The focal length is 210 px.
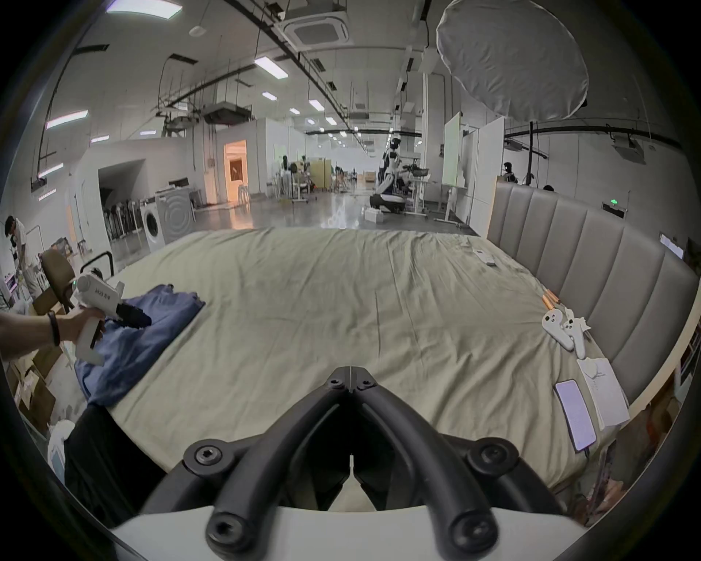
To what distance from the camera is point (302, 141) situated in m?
6.32

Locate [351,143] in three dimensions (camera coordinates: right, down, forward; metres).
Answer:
(0.007, -4.844, 6.313)

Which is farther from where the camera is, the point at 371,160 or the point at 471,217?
the point at 371,160

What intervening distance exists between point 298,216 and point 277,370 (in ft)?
13.05

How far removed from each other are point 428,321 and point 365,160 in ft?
24.42

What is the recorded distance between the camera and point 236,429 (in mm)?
218

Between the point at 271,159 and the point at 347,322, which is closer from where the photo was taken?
the point at 347,322

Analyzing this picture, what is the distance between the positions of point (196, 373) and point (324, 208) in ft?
15.13

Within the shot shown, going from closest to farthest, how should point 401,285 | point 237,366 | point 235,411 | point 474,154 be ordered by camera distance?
point 235,411, point 237,366, point 401,285, point 474,154

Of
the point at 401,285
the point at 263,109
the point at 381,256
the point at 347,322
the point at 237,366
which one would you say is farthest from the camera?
the point at 263,109

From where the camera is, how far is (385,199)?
378.9 cm

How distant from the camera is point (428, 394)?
0.937 ft

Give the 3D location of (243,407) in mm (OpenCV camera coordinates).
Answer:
(-165, 195, 253)

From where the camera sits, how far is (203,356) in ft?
1.06

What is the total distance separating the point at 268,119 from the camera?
532.1 centimetres

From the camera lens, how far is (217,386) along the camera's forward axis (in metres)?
0.28

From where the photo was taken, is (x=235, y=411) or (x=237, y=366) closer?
(x=235, y=411)

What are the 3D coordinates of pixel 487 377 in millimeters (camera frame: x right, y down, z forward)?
(248, 176, 297)

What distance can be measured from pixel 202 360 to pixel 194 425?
13.9cm

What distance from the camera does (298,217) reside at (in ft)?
12.44

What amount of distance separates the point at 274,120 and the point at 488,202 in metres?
7.29

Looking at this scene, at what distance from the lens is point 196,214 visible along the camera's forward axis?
5013mm

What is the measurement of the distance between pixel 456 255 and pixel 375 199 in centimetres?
342.1
